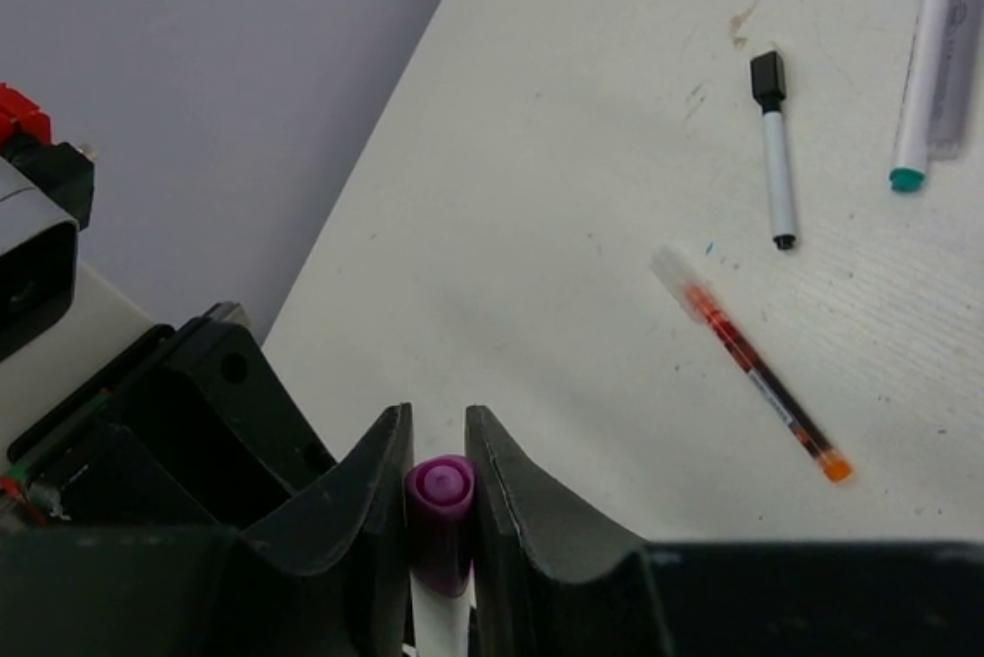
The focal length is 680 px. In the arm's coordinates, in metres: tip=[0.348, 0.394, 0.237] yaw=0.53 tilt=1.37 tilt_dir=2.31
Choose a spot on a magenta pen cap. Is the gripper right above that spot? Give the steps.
Magenta pen cap: pixel (440, 493)
Going straight down, the gripper lands at: (806, 491)
Error right in the image ≈ 0.021 m, after correcting for the viewing angle (in raw pixels, the point is left of the landing spot)
Error up in the image ≈ -0.026 m
Image right, in the arm's axes = (cos(yaw), sin(yaw)) = (cos(0.53), sin(0.53)) = (0.863, 0.506)
Image up, in the arm's axes = (-sin(yaw), cos(yaw)) = (-0.506, 0.863)
Move = error right × image right + error up × image up = 0.021 × (0.863, 0.506) + (-0.026) × (-0.506, 0.863) = (0.031, -0.012) m
Target = tip + move = (0.348, 0.394) + (0.031, -0.012) = (0.379, 0.382) m
Distance to move = √(0.031² + (-0.012)²) = 0.033 m
Lined up (within 0.02 m)? 0.033 ≥ 0.02, so no
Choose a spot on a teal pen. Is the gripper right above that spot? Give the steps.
Teal pen: pixel (924, 56)
Going straight down, the gripper lands at: (806, 491)
Error right in the image ≈ 0.089 m
Error up in the image ≈ 0.172 m
Image right, in the arm's axes = (cos(yaw), sin(yaw)) = (cos(0.53), sin(0.53)) = (0.863, 0.506)
Image up, in the arm's axes = (-sin(yaw), cos(yaw)) = (-0.506, 0.863)
Move = error right × image right + error up × image up = 0.089 × (0.863, 0.506) + 0.172 × (-0.506, 0.863) = (-0.010, 0.193) m
Target = tip + move = (0.348, 0.394) + (-0.010, 0.193) = (0.338, 0.587) m
Distance to move = √((-0.010)² + 0.193²) = 0.193 m
Lined up (within 0.02 m)? 0.193 ≥ 0.02, so no
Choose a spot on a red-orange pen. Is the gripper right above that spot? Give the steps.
Red-orange pen: pixel (750, 368)
Going straight down, the gripper lands at: (806, 491)
Error right in the image ≈ -0.011 m
Error up in the image ≈ 0.056 m
Image right, in the arm's axes = (cos(yaw), sin(yaw)) = (cos(0.53), sin(0.53)) = (0.863, 0.506)
Image up, in the arm's axes = (-sin(yaw), cos(yaw)) = (-0.506, 0.863)
Move = error right × image right + error up × image up = -0.011 × (0.863, 0.506) + 0.056 × (-0.506, 0.863) = (-0.038, 0.043) m
Target = tip + move = (0.348, 0.394) + (-0.038, 0.043) = (0.310, 0.437) m
Distance to move = √((-0.038)² + 0.043²) = 0.057 m
Lined up (within 0.02 m)? 0.057 ≥ 0.02, so no
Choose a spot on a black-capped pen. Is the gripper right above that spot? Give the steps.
Black-capped pen: pixel (773, 143)
Going straight down, the gripper lands at: (806, 491)
Error right in the image ≈ 0.021 m, after correcting for the viewing angle (in raw pixels, the point is left of the landing spot)
Error up in the image ≈ 0.165 m
Image right, in the arm's axes = (cos(yaw), sin(yaw)) = (cos(0.53), sin(0.53)) = (0.863, 0.506)
Image up, in the arm's axes = (-sin(yaw), cos(yaw)) = (-0.506, 0.863)
Move = error right × image right + error up × image up = 0.021 × (0.863, 0.506) + 0.165 × (-0.506, 0.863) = (-0.065, 0.153) m
Target = tip + move = (0.348, 0.394) + (-0.065, 0.153) = (0.283, 0.547) m
Distance to move = √((-0.065)² + 0.153²) = 0.166 m
Lined up (within 0.02 m)? 0.166 ≥ 0.02, so no
